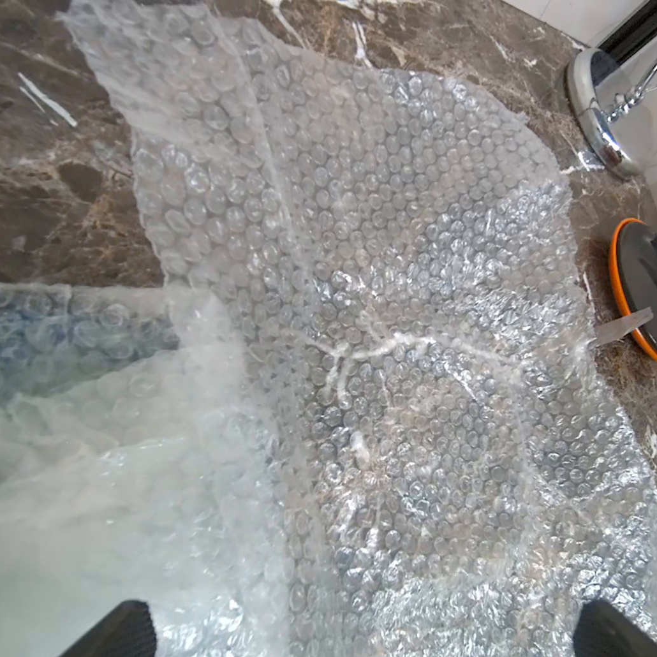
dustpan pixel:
Not in the image.
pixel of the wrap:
(385, 297)
